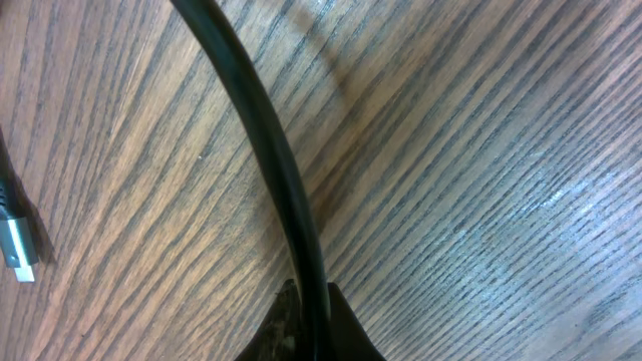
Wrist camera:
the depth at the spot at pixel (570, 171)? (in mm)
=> Somewhere near 93 millimetres.
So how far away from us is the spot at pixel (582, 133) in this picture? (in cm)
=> The spot at pixel (582, 133) sits about 8.9 centimetres away.
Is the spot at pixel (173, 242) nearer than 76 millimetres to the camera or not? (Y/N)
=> N.
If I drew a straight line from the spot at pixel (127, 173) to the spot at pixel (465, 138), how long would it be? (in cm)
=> 11.7 centimetres
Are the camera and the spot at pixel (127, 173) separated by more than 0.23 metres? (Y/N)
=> N.
